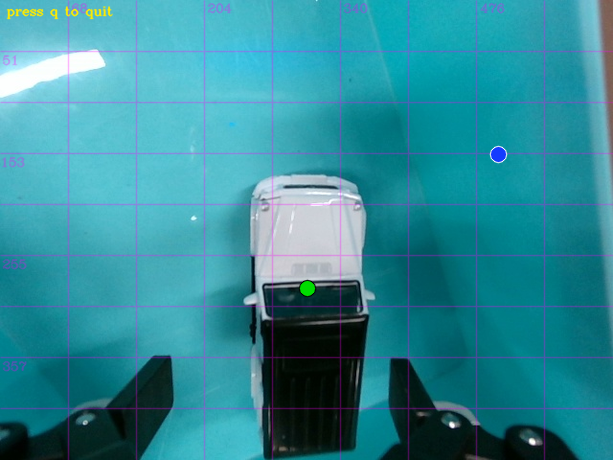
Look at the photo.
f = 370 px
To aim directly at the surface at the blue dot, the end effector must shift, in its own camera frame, up.
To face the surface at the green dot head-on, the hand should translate 1.1 centimeters right and 3.6 centimeters up.
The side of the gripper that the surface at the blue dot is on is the right.
